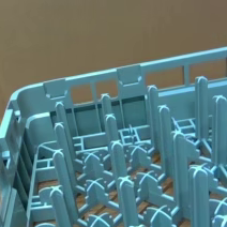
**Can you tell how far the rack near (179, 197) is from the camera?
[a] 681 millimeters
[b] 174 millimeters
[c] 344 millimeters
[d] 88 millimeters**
[c]

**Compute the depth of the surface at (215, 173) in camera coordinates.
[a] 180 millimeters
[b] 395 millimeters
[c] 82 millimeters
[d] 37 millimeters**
[b]

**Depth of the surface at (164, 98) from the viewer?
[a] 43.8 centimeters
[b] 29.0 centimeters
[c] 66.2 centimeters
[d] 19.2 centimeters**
[a]

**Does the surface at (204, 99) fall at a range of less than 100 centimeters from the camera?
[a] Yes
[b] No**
[a]

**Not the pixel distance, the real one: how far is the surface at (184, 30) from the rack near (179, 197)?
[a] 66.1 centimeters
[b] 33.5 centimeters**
[b]

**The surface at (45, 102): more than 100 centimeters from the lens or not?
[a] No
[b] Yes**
[a]

